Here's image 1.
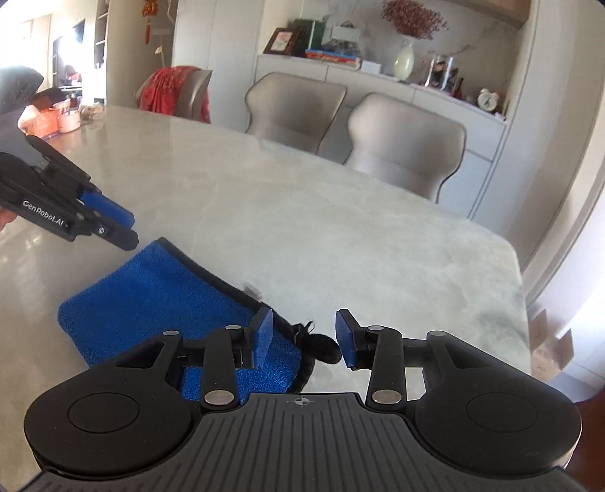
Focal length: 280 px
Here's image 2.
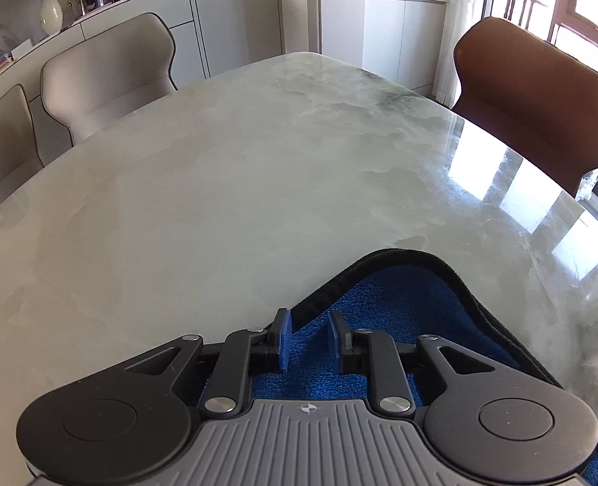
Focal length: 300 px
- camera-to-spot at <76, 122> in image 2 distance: 68.4 cm.
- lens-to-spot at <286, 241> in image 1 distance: 34.4 cm.
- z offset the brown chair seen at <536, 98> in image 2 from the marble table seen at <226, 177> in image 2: 18.5 cm.
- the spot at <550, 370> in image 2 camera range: 13.8 cm.
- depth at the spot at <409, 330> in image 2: 16.4 cm.
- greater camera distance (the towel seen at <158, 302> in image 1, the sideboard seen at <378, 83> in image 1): The sideboard.
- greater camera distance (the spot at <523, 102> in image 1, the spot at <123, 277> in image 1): The spot at <523, 102> in image 1.
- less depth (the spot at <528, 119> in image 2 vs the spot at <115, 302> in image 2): The spot at <115, 302> in image 2.
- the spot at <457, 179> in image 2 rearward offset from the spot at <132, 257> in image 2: 3.6 cm.
